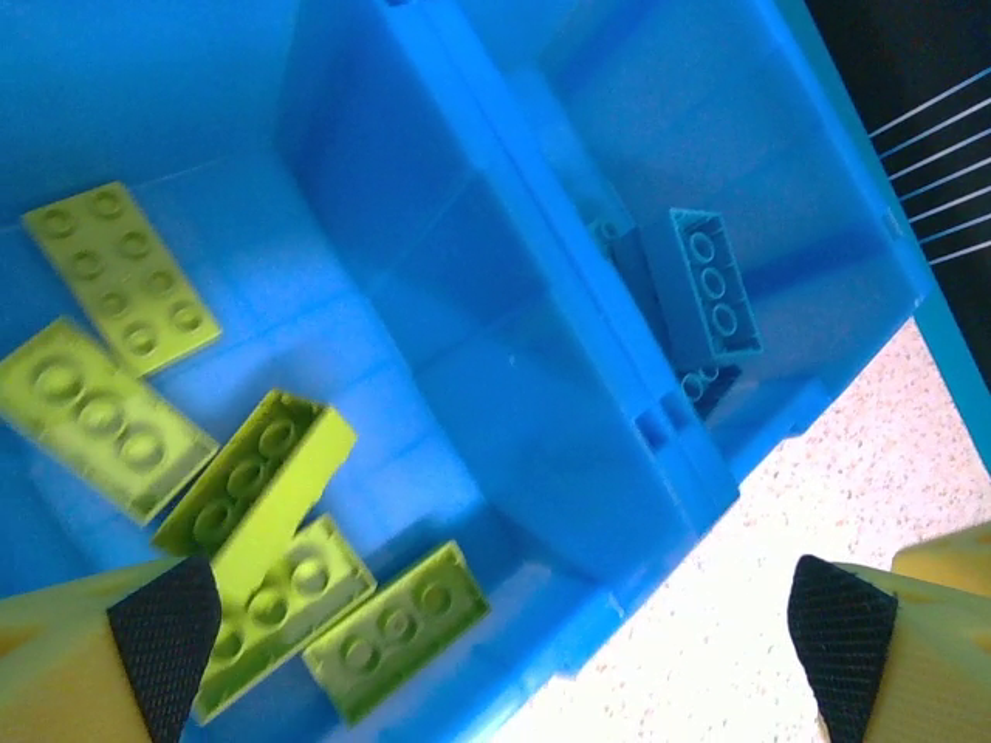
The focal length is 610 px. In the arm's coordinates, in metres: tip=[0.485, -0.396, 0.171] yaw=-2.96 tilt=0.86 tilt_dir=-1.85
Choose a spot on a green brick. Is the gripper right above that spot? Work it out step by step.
Green brick: pixel (318, 581)
Where the gripper would land: (326, 562)
Offset right in the image: about -0.002 m
Offset up in the image: about -0.006 m
Image right, in the arm's axes = (cos(yaw), sin(yaw)) = (cos(-2.96), sin(-2.96)) = (-0.984, -0.181)
Image up, in the arm's axes = (-sin(yaw), cos(yaw)) = (0.181, -0.984)
Move = offset right * image right + offset up * image up = -0.002 * (-0.984, -0.181) + (-0.006) * (0.181, -0.984) = (0.001, 0.006) m
New position = tip + move = (0.485, -0.396) + (0.001, 0.006) = (0.486, -0.390) m
Length of the move = sqrt(0.001^2 + 0.006^2) = 0.006 m
Lined up (within 0.02 m)? 0.006 < 0.02, so yes
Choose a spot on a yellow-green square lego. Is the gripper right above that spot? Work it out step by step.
Yellow-green square lego: pixel (366, 657)
Where the gripper would land: (326, 562)
Offset right in the image: about 0.017 m
Offset up in the image: about -0.032 m
Image right, in the arm's axes = (cos(yaw), sin(yaw)) = (cos(-2.96), sin(-2.96)) = (-0.984, -0.181)
Image up, in the arm's axes = (-sin(yaw), cos(yaw)) = (0.181, -0.984)
Move = offset right * image right + offset up * image up = 0.017 * (-0.984, -0.181) + (-0.032) * (0.181, -0.984) = (-0.023, 0.028) m
New position = tip + move = (0.485, -0.396) + (-0.023, 0.028) = (0.462, -0.368) m
Length of the move = sqrt((-0.023)^2 + 0.028^2) = 0.036 m
Lined up (within 0.02 m)? 0.036 >= 0.02, so no
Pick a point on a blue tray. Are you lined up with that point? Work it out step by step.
Blue tray: pixel (377, 178)
Where the gripper would land: (326, 562)
Offset right in the image: about -0.003 m
Offset up in the image: about 0.122 m
Image right, in the arm's axes = (cos(yaw), sin(yaw)) = (cos(-2.96), sin(-2.96)) = (-0.984, -0.181)
Image up, in the arm's axes = (-sin(yaw), cos(yaw)) = (0.181, -0.984)
Move = offset right * image right + offset up * image up = -0.003 * (-0.984, -0.181) + 0.122 * (0.181, -0.984) = (0.025, -0.120) m
New position = tip + move = (0.485, -0.396) + (0.025, -0.120) = (0.510, -0.516) m
Length of the move = sqrt(0.025^2 + (-0.120)^2) = 0.123 m
Lined up (within 0.02 m)? 0.123 >= 0.02, so no
